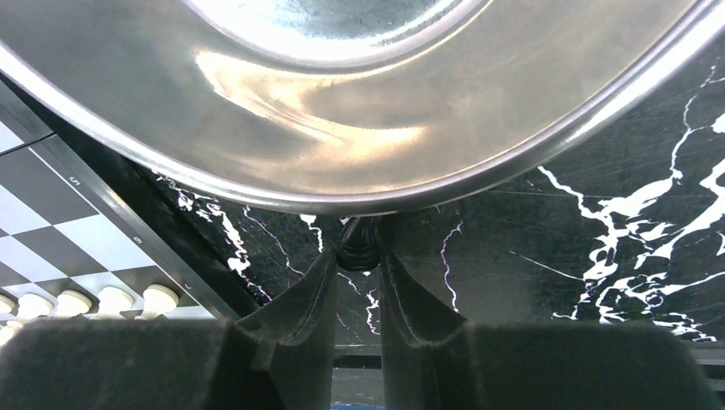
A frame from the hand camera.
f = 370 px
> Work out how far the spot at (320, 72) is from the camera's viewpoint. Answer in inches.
around 3.8 inches
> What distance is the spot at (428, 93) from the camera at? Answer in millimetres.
around 84 millimetres
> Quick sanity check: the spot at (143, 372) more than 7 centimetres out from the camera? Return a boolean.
false
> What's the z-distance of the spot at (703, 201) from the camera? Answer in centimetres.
around 11.0 centimetres
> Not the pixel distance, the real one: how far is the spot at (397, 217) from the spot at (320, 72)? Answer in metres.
around 0.062 metres
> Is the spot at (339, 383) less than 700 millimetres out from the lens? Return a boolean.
true
